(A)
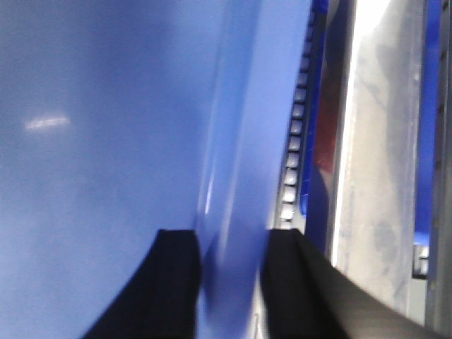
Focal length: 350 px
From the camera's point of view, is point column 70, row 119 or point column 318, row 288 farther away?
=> point column 70, row 119
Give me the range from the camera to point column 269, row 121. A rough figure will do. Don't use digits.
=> four inches
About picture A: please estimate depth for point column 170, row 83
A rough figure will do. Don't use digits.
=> nine inches
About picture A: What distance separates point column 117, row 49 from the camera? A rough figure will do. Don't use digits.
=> nine inches
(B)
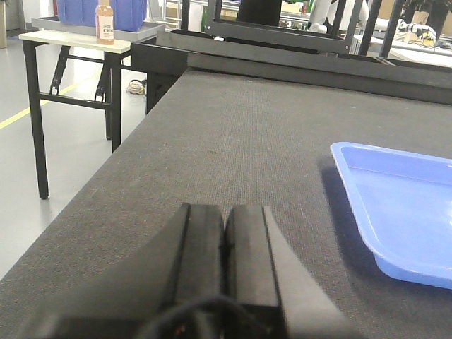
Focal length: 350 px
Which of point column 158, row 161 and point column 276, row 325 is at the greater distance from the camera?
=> point column 158, row 161
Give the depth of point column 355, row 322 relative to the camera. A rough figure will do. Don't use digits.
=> ten inches
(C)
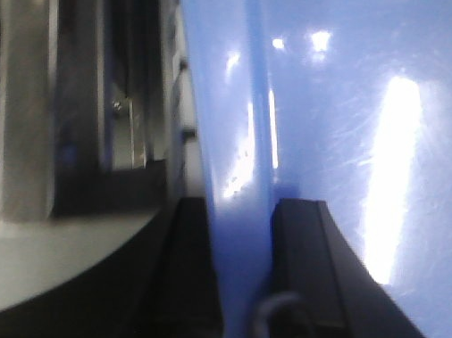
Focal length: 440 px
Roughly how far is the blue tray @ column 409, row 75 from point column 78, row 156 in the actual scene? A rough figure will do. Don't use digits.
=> seven inches
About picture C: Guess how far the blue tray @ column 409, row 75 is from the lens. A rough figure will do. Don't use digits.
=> six inches
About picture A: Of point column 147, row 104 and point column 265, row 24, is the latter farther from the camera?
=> no
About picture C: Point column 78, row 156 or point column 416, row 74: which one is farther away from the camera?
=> point column 78, row 156
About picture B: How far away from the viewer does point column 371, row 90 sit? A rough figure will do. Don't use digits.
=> thirty-seven inches
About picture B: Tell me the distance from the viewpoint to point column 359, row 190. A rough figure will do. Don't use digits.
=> eighteen inches
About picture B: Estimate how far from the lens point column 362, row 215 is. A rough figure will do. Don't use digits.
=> thirteen inches
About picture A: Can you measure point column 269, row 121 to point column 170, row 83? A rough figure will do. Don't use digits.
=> five inches
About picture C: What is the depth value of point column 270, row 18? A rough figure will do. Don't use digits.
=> six inches
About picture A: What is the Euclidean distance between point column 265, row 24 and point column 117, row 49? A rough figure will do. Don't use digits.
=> six inches
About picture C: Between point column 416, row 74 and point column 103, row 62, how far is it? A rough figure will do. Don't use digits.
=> seven inches
